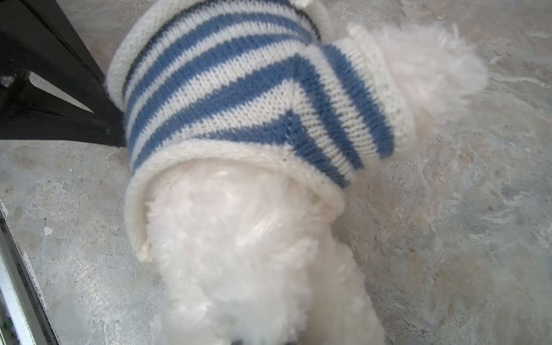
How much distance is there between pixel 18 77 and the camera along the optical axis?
11.9cm

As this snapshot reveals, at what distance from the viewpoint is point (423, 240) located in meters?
0.266

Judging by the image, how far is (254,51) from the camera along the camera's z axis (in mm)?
87

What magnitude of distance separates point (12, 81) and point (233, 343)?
0.448ft

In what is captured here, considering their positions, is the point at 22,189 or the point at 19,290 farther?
the point at 22,189

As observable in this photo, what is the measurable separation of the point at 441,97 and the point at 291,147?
53mm

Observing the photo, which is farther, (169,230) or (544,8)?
(544,8)

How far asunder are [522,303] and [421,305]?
0.291ft

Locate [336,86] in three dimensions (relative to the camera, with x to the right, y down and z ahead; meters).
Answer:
(0.018, -0.024, 0.086)

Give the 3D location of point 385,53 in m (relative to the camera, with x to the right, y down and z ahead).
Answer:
(0.034, -0.035, 0.091)

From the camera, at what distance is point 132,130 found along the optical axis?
0.101 m

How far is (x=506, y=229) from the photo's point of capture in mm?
280

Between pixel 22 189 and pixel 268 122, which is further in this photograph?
pixel 22 189

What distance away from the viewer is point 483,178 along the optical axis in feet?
0.981

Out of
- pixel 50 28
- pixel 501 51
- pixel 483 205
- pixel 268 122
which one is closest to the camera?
pixel 268 122

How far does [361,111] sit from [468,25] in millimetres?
415

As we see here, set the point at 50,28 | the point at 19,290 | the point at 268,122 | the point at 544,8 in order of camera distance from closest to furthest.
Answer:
the point at 268,122 → the point at 50,28 → the point at 19,290 → the point at 544,8

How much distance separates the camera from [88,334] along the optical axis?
207mm

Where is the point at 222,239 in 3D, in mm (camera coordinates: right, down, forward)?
(-17, 20, 88)

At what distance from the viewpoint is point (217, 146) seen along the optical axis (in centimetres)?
8.2

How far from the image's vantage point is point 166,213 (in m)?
0.091

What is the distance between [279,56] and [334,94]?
2.1 centimetres

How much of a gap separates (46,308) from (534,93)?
1.774 ft
